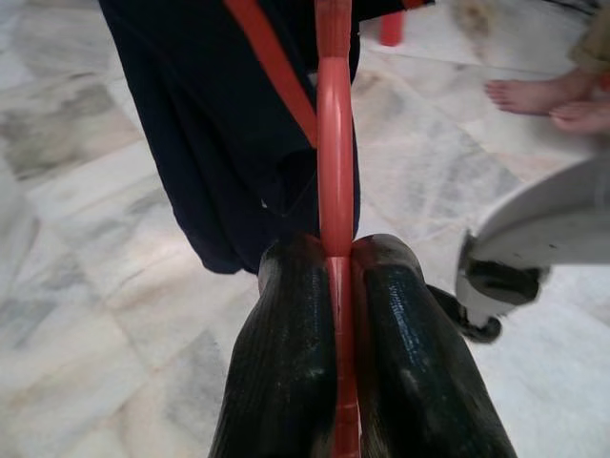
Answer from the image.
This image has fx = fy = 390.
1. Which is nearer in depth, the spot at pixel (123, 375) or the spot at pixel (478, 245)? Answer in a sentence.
Weighing the spot at pixel (123, 375) against the spot at pixel (478, 245) for camera distance, the nearer is the spot at pixel (478, 245).
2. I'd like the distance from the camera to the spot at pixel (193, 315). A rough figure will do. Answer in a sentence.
The distance between the lens and the spot at pixel (193, 315) is 81 cm.
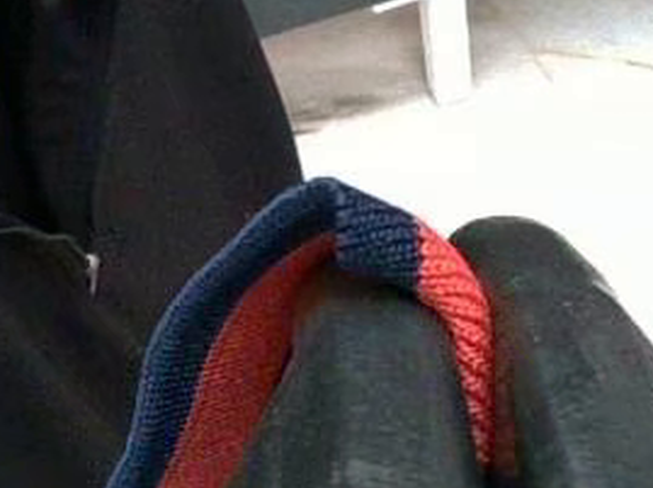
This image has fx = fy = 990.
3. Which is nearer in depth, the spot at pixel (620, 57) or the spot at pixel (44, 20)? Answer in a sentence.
Weighing the spot at pixel (620, 57) against the spot at pixel (44, 20) for camera distance, the nearer is the spot at pixel (44, 20).
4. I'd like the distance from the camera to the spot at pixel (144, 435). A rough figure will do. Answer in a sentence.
The distance between the lens and the spot at pixel (144, 435) is 10 cm.
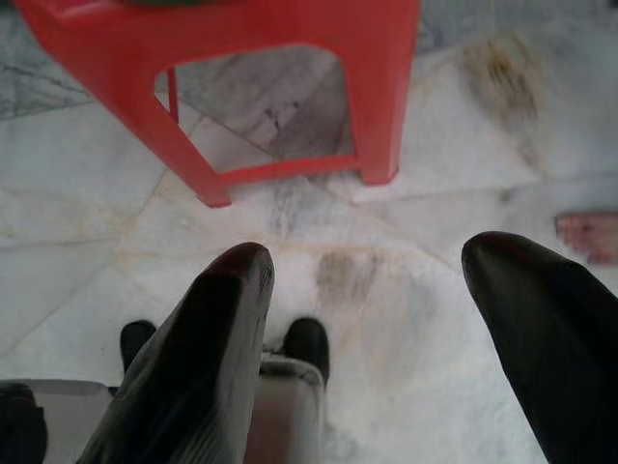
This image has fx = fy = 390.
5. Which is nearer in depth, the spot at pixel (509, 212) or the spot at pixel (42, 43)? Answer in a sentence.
Weighing the spot at pixel (509, 212) against the spot at pixel (42, 43) for camera distance, the nearer is the spot at pixel (42, 43).
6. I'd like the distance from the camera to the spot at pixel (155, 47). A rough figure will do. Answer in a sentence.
The distance between the lens and the spot at pixel (155, 47) is 26 cm.
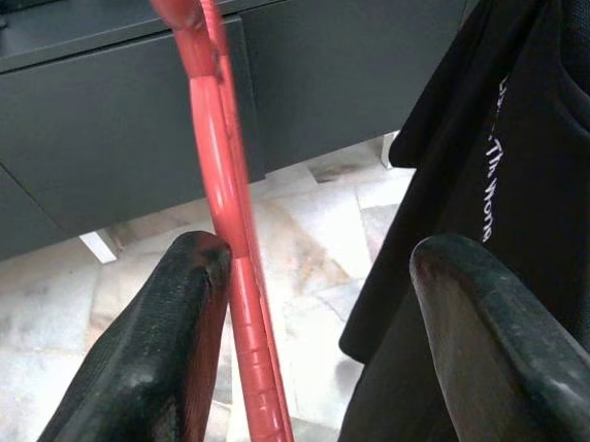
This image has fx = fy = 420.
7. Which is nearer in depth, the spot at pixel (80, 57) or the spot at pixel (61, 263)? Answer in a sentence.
Weighing the spot at pixel (80, 57) against the spot at pixel (61, 263) for camera distance, the nearer is the spot at pixel (80, 57).
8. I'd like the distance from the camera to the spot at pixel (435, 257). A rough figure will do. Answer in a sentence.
The distance between the lens and the spot at pixel (435, 257) is 9 cm.
